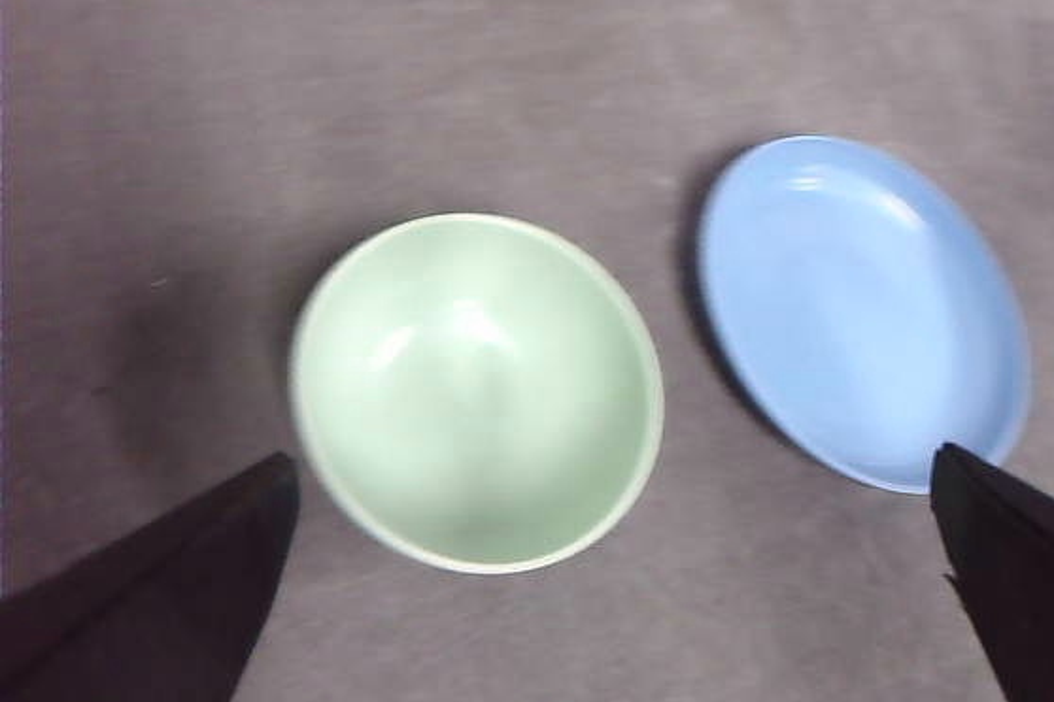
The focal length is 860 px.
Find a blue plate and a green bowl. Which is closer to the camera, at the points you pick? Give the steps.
Blue plate: at (862, 304), depth ≈ 47.8 cm
Green bowl: at (476, 389), depth ≈ 37.0 cm
Depths: 37.0 < 47.8
Answer: green bowl
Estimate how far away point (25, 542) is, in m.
0.283
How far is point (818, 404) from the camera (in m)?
0.432
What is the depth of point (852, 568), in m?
0.406
